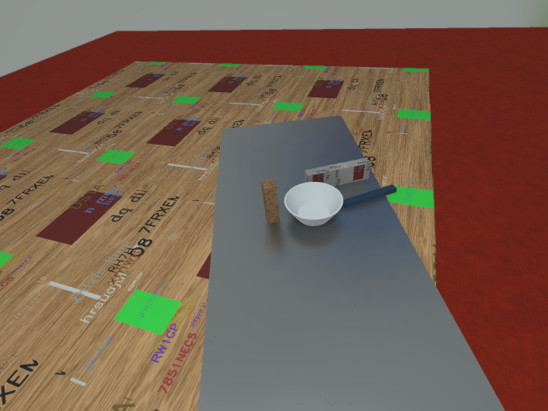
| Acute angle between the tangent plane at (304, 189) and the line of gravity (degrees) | 30 |
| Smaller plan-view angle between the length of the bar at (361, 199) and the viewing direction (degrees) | 74 |
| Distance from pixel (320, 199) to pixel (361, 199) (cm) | 6 |
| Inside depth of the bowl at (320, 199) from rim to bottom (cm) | 3 |
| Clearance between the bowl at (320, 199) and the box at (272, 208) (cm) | 1 |
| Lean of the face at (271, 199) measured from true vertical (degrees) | 0 |
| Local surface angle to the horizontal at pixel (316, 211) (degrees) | 0 |
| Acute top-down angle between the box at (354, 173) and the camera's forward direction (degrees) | 81 |
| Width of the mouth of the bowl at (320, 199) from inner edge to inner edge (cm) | 8 |
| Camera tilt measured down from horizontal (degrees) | 41 |
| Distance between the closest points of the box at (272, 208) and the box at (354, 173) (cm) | 7 |
